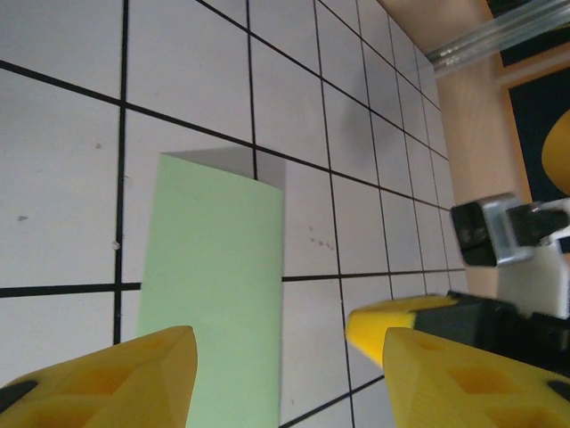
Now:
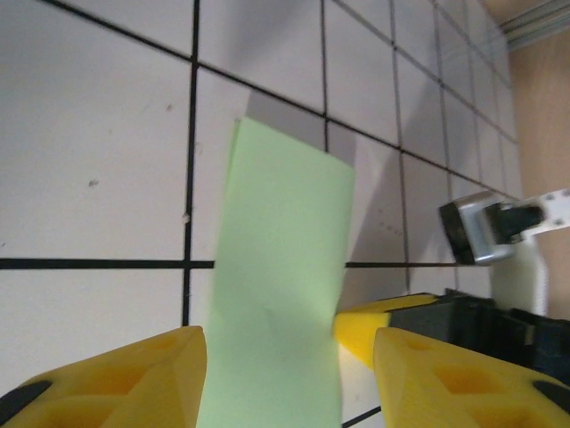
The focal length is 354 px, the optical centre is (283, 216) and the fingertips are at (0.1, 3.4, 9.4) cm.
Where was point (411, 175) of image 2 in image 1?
[342, 193]
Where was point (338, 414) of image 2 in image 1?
[277, 416]
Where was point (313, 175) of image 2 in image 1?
[241, 199]
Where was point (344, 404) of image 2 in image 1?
[282, 407]
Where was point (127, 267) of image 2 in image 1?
[57, 292]
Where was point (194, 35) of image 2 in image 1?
[122, 80]
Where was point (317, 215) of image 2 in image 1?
[248, 235]
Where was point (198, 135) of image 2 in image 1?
[127, 170]
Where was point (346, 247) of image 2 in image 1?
[279, 262]
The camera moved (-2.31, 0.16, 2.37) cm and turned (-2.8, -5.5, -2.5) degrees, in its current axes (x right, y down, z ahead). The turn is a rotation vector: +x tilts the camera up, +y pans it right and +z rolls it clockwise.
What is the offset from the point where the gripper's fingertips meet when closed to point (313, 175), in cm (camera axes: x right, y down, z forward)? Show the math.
Match in image 1: (241, 199)
Lens distortion: small
Corrected for the turn = (241, 199) rotated by (2.8, 5.5, 2.5) degrees = (276, 181)
Parallax in x = 276 - 313 = -37 px
Pixels from centre = 276 - 283 = -7 px
Depth = (focal length * move right - pixels from centre * move ahead) / parallax = (354 * (-2.31) - (-7) * 2.37) / (-37) = (-817.74 - (-16.59)) / (-37) = -801.15 / (-37) = 21.7 cm
Right of the camera = (x - centre x) * depth / focal length = (313 - 283) * 21.7 / 354 = 1.8 cm
Down from the camera = (y - centre y) * depth / focal length = (175 - 216) * 21.7 / 354 = -2.5 cm
Offset = (right, down, depth) - fingertips = (1.8, -2.5, 21.7) - (0.1, 3.4, 9.4) = (1.7, -5.9, 12.3) cm
Would closing now pinch that exact spot? no
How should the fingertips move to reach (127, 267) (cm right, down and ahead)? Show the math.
Match in image 1: (57, 292)
Lens distortion: small, but the parallax is too slight for a reliable depth
Depth ≈ 14.2 cm
Right of the camera = (x - centre x) * depth / focal length = (127 - 283) * 14.2 / 354 = -6.3 cm
Down from the camera = (y - centre y) * depth / focal length = (267 - 216) * 14.2 / 354 = 2.0 cm
Offset = (right, down, depth) - fingertips = (-6.3, 2.0, 14.2) - (0.1, 3.4, 9.4) = (-6.4, -1.4, 4.8) cm
Would closing now pinch that exact spot? no
